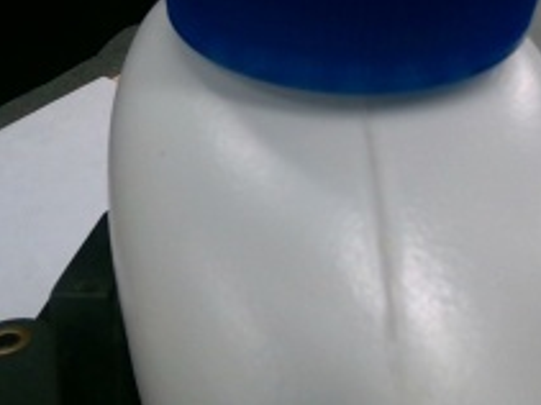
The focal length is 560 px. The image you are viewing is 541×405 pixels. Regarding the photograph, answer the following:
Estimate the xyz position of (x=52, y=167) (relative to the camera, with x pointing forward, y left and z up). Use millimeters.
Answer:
(376, 149, 24)

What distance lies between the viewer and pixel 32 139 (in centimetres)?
39.7

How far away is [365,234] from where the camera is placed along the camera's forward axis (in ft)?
0.217

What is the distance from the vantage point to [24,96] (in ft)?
4.761

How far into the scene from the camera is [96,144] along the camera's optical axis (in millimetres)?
393

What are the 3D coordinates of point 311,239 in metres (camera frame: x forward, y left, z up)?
(0.066, -0.005, -0.004)

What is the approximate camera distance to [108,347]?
7.4cm

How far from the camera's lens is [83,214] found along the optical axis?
34.7 cm

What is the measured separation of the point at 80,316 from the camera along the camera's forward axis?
0.074 metres

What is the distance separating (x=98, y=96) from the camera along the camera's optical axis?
1.423 feet

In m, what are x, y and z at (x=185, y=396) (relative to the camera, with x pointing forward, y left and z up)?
(0.063, 0.010, -0.022)

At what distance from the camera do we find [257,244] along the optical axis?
66 millimetres
